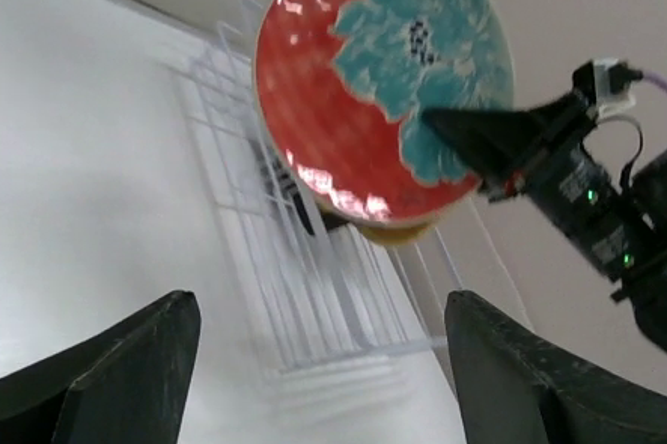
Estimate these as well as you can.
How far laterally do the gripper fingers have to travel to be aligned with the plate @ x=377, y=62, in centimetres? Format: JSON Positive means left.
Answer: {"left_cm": -3.3}
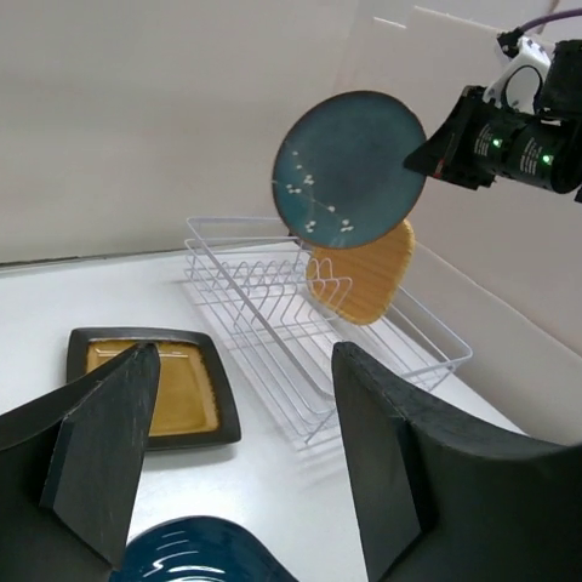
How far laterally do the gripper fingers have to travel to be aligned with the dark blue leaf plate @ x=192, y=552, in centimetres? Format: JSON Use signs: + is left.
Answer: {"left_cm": 5.6}
